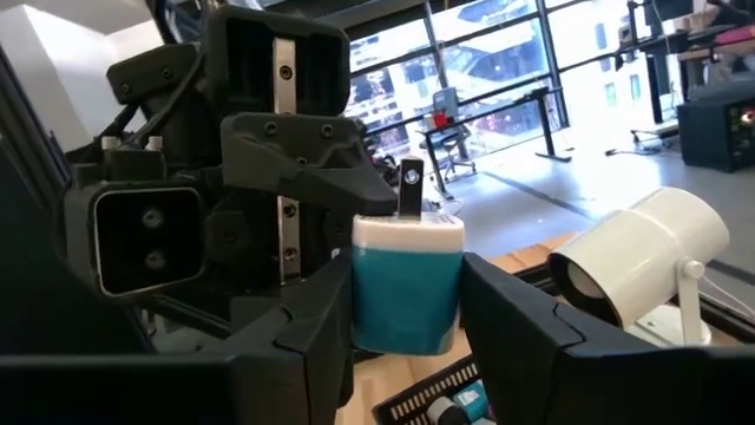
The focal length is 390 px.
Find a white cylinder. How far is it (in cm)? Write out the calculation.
Location: (615, 270)
Endpoints: (612, 213), (670, 297)
Apparent span = √((670 − 612)² + (297 − 213)²) = 102 px
Real span ≈ 10.1 cm
Depth = focal length × real span ÷ apparent span = 390 × 10.1 ÷ 102 = 38.6 cm
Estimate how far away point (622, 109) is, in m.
4.03
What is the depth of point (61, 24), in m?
3.37
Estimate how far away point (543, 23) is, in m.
3.95
